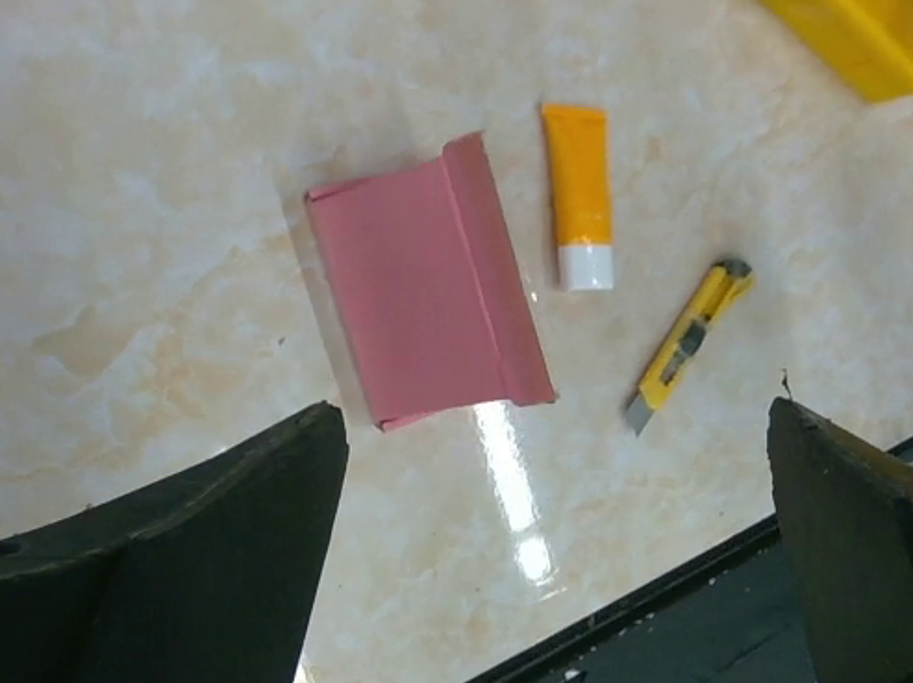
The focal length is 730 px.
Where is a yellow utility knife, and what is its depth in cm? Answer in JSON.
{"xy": [730, 278], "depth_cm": 50.7}
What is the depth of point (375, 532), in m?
0.397
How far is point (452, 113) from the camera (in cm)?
42.5
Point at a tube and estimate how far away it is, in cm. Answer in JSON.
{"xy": [578, 150], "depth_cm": 44.9}
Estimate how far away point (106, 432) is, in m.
0.340
